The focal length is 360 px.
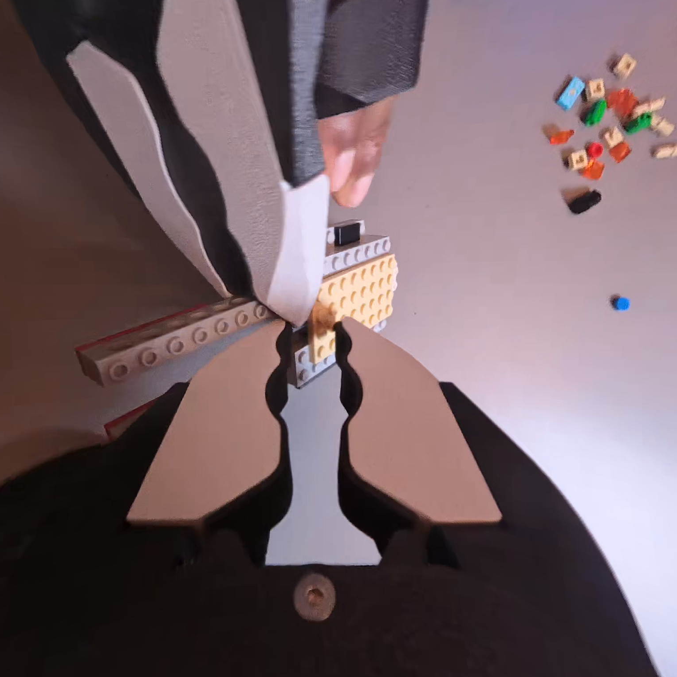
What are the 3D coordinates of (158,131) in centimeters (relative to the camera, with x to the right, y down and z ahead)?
(-4.8, -5.5, 9.3)

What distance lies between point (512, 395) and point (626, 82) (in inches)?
7.52

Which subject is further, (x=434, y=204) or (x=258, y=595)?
(x=434, y=204)

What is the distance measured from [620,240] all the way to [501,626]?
245mm

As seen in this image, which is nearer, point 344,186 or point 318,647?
point 318,647

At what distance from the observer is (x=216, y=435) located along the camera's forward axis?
0.077m

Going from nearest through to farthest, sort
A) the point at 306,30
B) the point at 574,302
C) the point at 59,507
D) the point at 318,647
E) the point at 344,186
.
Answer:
the point at 318,647 → the point at 306,30 → the point at 344,186 → the point at 59,507 → the point at 574,302

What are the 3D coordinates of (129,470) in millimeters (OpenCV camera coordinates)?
(-42, 26, 68)

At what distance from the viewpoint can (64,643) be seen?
0.042 metres

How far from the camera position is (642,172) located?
0.730ft

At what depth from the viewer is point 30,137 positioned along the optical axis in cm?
18.6

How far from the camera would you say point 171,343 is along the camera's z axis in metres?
0.093

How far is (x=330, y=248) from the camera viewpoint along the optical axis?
0.150 m

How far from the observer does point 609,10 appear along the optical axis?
0.715 feet

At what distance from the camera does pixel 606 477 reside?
0.225 meters

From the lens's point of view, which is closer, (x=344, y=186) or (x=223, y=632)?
(x=223, y=632)

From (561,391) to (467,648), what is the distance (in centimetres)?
21.0

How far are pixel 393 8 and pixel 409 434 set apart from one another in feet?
0.312

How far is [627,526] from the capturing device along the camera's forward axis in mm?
227

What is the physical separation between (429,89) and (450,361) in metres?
0.155

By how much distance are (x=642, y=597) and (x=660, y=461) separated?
0.085 metres

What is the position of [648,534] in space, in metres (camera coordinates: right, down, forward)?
(0.187, 0.119, 0.228)

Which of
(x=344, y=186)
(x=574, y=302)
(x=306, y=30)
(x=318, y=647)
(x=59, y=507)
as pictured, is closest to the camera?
(x=318, y=647)
